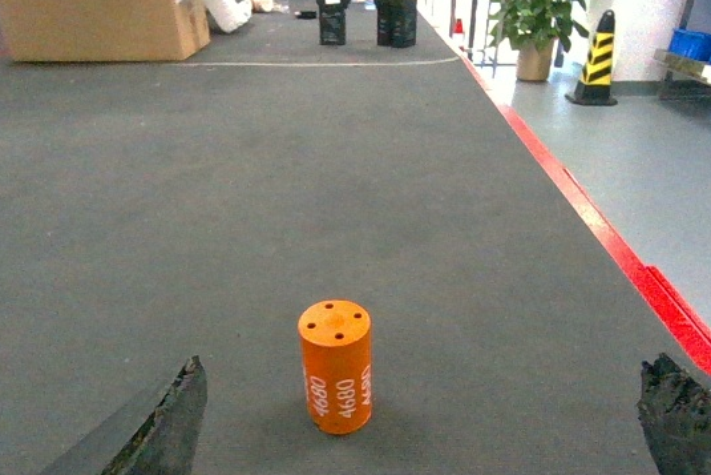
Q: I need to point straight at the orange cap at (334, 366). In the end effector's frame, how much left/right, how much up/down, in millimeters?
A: You'd move 29 millimeters left and 128 millimeters down.
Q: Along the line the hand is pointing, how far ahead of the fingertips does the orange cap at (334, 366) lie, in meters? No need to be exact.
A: 0.17 meters along the approach axis.
